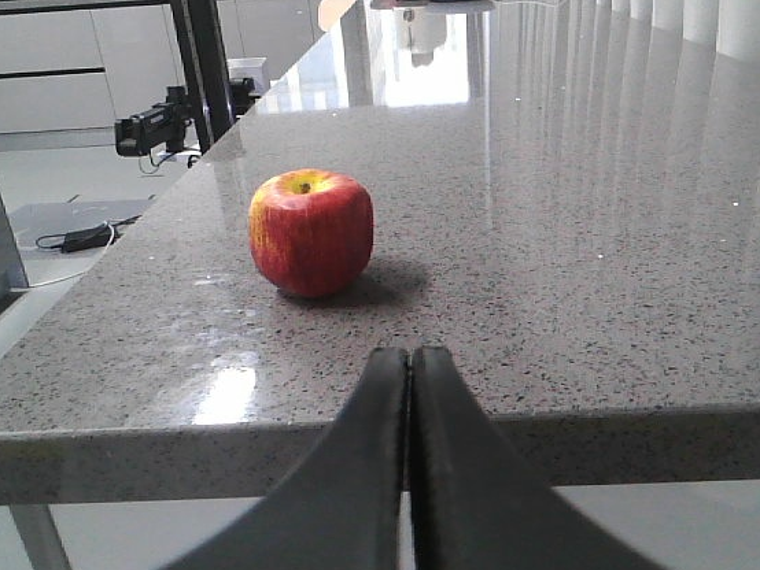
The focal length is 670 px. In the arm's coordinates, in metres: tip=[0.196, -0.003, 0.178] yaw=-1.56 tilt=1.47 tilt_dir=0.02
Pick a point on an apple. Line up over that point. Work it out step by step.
Apple: at (312, 230)
Spot straight below the gripper: (413, 387)
Gap right in the image ~ -0.057 m
Gap up in the image ~ 0.223 m
Image right, in the arm's axes = (cos(yaw), sin(yaw)) = (cos(-1.56), sin(-1.56)) = (0.011, -1.000)
Image up, in the arm's axes = (-sin(yaw), cos(yaw)) = (1.000, 0.011)
Move = gap right * image right + gap up * image up = -0.057 * (0.011, -1.000) + 0.223 * (1.000, 0.011) = (0.222, 0.059) m
Target = tip + move = (0.196, -0.003) + (0.222, 0.059) = (0.418, 0.056) m
Distance to move = sqrt(0.222**2 + 0.059**2) = 0.230 m
Lined up to begin with (within 0.02 m)? 0.230 >= 0.02, so no
